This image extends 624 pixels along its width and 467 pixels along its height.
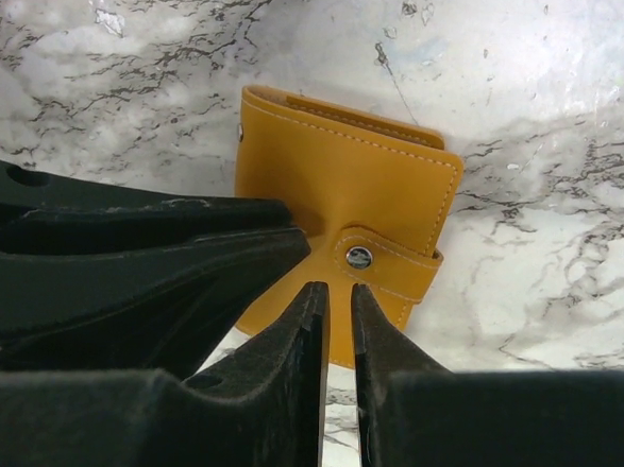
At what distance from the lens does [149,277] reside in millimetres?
121

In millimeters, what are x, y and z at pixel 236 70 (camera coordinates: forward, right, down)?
(167, -26, -58)

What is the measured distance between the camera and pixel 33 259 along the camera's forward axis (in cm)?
10.8

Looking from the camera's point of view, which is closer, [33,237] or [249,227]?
[33,237]

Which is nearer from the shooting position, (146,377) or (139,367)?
(146,377)

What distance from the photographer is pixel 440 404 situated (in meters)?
0.03

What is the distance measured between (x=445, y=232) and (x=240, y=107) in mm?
90

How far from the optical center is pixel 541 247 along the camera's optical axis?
0.17m

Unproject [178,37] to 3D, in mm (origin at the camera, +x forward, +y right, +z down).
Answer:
(167, -47, -69)

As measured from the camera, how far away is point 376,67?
0.498 ft

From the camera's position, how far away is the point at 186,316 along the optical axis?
0.14 metres

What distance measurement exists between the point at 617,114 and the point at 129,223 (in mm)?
150

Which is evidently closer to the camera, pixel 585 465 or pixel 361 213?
pixel 585 465

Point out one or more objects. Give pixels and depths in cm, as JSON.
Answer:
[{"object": "snap strap", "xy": [401, 269], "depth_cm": 16.6}]

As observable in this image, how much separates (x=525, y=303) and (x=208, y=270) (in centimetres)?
12.5

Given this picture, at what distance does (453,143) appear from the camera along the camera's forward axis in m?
0.16

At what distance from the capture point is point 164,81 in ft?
0.58

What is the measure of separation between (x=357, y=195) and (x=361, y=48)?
4.9 centimetres
